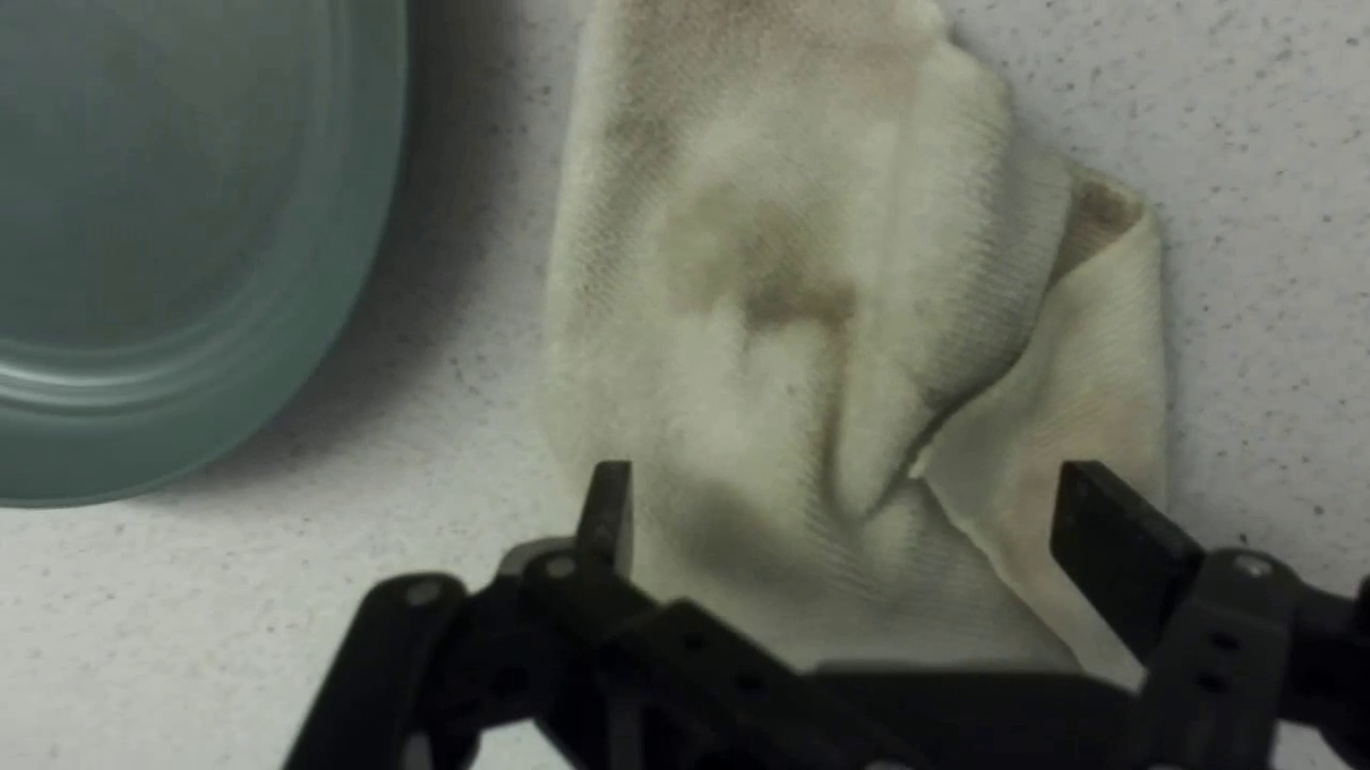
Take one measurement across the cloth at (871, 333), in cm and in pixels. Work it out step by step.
Physical span ≈ 13.9 cm
Endpoints: (546, 318), (1161, 348)
Span in the image = √((1161 − 546)² + (348 − 318)²) = 616 px
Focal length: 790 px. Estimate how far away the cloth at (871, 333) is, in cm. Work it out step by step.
Distance = focal length × physical span ÷ span in the image = 790 × 13.9 ÷ 616 = 17.8 cm
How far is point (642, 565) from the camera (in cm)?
19.0
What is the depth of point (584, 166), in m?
0.17
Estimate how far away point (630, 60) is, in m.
0.17
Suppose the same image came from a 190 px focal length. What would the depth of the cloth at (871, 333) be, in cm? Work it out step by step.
Distance = focal length × physical span ÷ span in the image = 190 × 13.9 ÷ 616 = 4.3 cm
